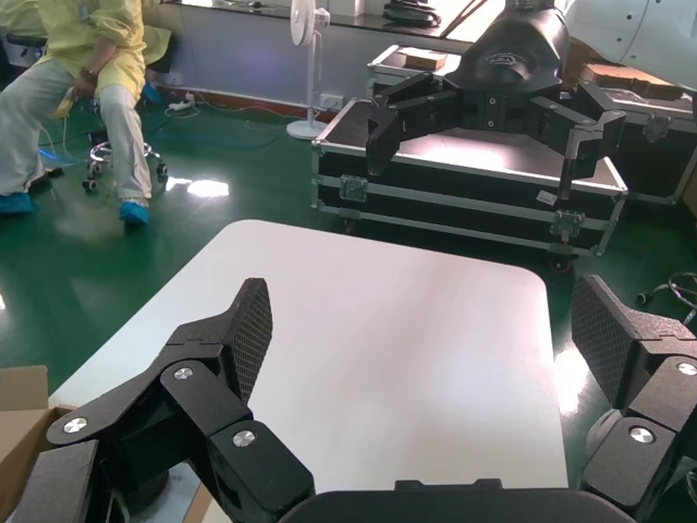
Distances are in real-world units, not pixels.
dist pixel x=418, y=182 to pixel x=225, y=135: 188 cm
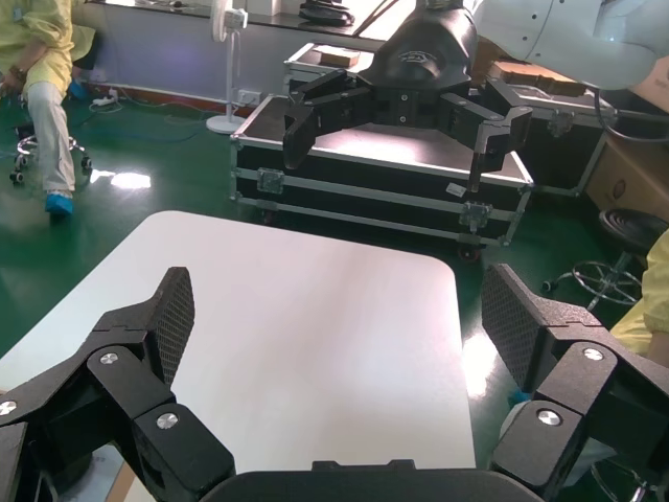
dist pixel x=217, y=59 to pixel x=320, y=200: 212 cm
